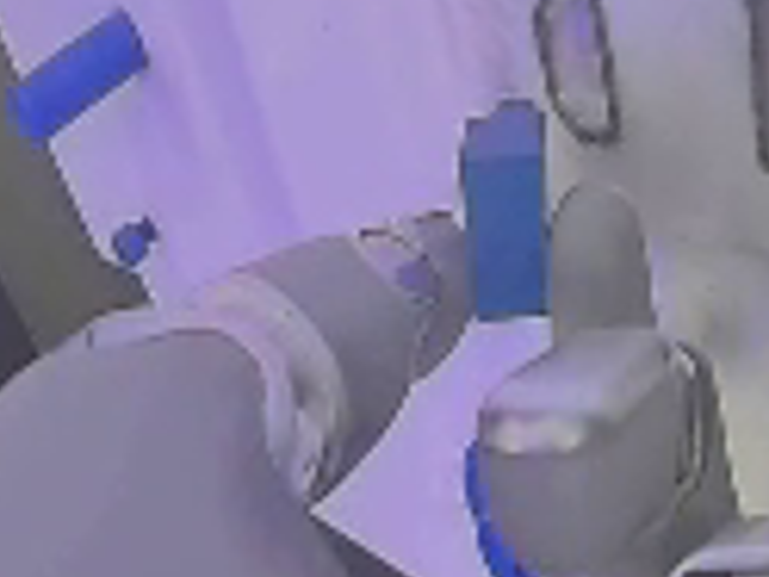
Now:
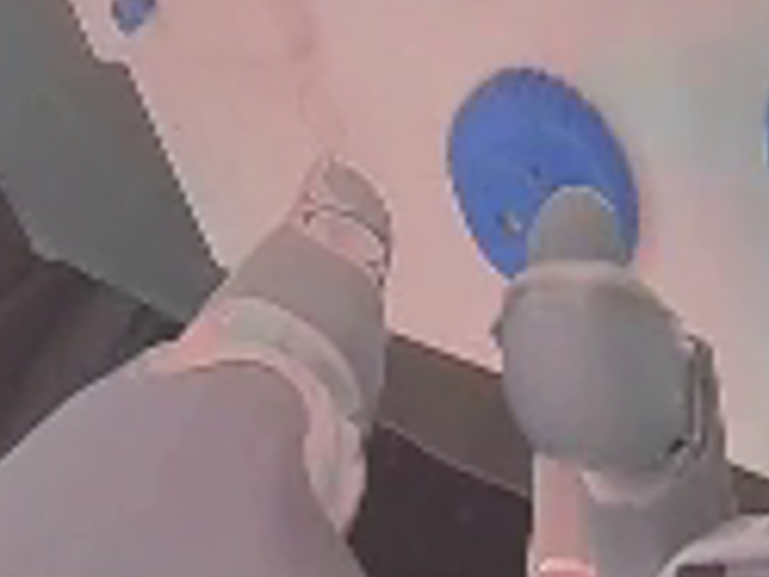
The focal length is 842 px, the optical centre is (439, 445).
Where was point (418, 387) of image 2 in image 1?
out of view
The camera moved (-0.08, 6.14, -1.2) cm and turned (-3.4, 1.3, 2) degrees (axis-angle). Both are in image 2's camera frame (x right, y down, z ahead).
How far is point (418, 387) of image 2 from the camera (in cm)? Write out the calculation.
Same point in image 1: out of view, so can't triangulate
Estimated depth ≈ 37.2 cm
